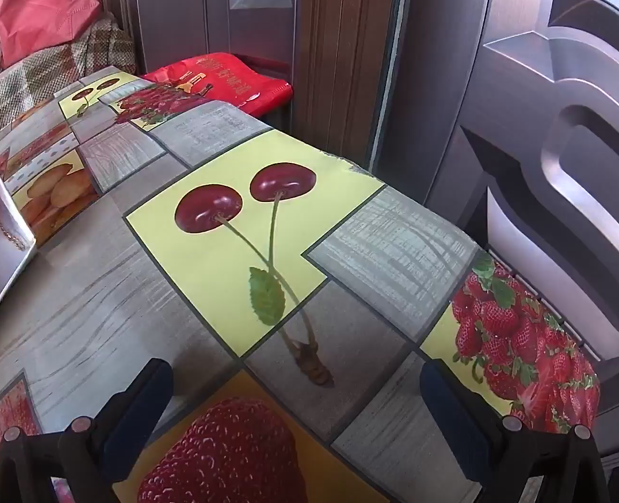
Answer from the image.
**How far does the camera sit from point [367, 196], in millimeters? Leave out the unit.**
165

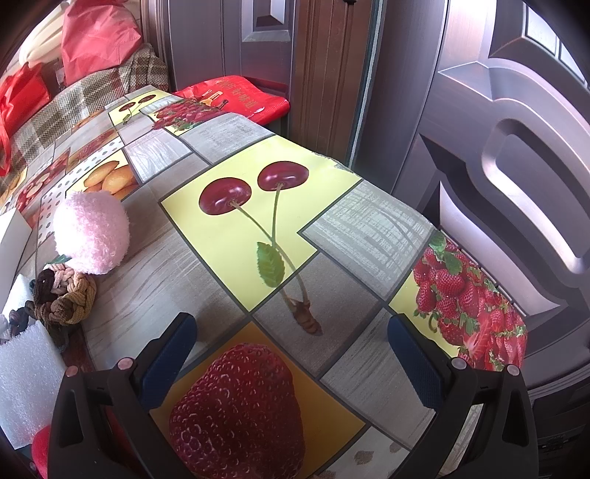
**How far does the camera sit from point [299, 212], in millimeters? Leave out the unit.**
147

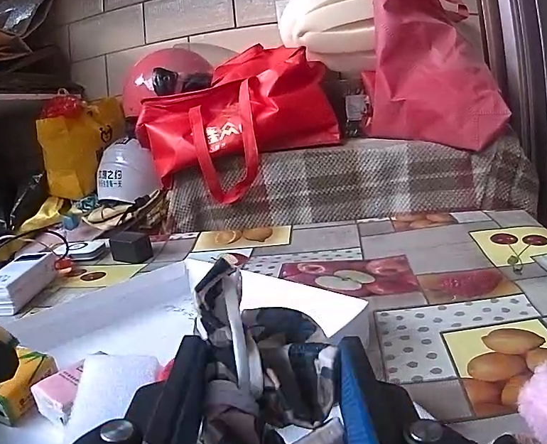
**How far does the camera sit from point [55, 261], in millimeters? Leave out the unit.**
627

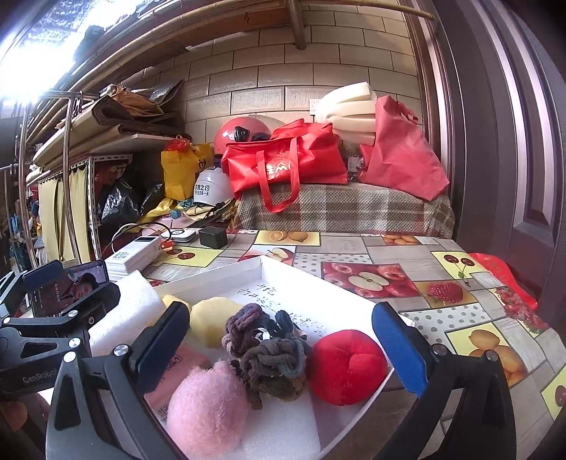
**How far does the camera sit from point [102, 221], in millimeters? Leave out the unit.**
781

